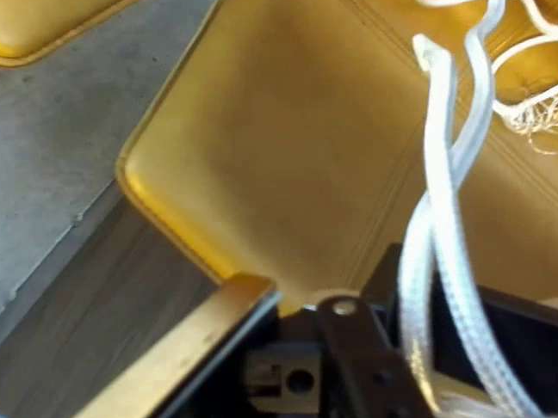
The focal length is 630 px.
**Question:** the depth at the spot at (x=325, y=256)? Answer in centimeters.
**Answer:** 42.7 cm.

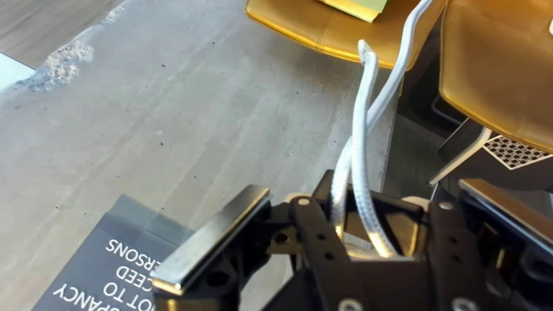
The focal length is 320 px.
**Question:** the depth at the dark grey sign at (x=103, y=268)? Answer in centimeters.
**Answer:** 43.5 cm.

